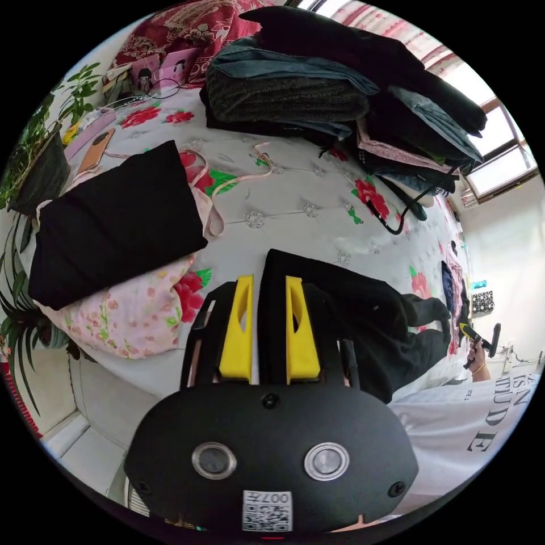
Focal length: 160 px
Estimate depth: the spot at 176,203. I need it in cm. About 17.6 centimeters from the camera.
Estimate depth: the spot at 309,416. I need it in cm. About 4.1 centimeters from the camera.
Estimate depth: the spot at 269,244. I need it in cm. About 29.1 centimeters from the camera.
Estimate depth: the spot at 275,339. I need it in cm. About 25.5 centimeters from the camera.
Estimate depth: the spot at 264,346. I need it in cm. About 24.9 centimeters from the camera.
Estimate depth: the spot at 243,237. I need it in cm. About 27.8 centimeters from the camera.
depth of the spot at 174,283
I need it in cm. Roughly 17.5 centimeters from the viewpoint.
